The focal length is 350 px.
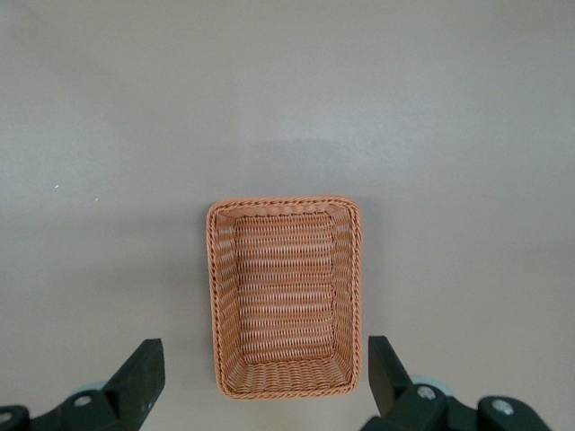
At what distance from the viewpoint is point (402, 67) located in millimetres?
579

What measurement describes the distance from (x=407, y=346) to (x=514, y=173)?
1.188 ft

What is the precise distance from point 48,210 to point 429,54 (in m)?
0.709

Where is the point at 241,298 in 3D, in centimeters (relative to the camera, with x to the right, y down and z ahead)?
(-8.7, 14.6, 62.1)

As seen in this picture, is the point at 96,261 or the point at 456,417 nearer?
the point at 456,417

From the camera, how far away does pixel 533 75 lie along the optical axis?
58.2 cm

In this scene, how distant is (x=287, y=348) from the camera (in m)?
0.634

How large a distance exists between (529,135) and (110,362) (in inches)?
33.55

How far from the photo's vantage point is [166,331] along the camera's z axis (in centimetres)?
63.2

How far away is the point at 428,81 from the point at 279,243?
373 millimetres

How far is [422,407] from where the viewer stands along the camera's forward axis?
0.320 feet

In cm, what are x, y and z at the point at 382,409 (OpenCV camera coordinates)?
(3.3, 6.8, 12.2)

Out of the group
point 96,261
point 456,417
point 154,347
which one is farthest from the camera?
point 96,261

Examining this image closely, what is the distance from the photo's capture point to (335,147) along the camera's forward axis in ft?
1.950

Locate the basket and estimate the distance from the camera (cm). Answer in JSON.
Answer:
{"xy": [287, 295], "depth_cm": 62.0}

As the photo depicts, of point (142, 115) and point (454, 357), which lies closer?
point (142, 115)

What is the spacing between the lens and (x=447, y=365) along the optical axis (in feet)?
2.119

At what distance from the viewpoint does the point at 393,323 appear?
2.082 feet
